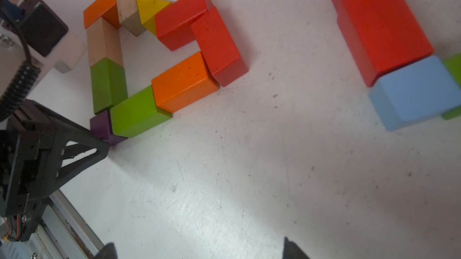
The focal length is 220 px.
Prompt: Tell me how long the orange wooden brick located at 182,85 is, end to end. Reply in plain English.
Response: Measured end to end, the orange wooden brick located at 182,85 is approximately 6.1 cm.

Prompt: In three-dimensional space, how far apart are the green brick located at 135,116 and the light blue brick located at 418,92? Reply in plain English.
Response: The segment joining the green brick located at 135,116 and the light blue brick located at 418,92 has a length of 22.5 cm.

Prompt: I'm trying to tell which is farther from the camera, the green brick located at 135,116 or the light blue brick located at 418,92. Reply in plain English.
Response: Comparing the green brick located at 135,116 with the light blue brick located at 418,92, the object at greater depth is the green brick.

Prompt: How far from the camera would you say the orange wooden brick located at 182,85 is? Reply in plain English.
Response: From the viewpoint of this photo, the orange wooden brick located at 182,85 is 21.1 cm away.

